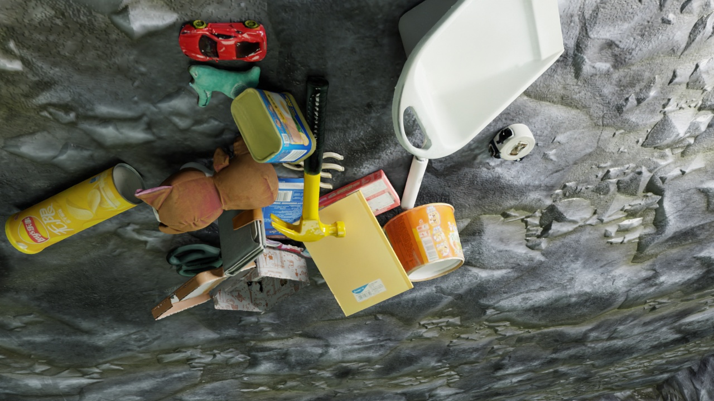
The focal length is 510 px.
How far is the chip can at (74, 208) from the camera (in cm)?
79.8
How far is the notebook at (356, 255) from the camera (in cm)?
93.2
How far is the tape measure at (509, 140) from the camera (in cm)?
88.9
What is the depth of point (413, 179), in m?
0.892
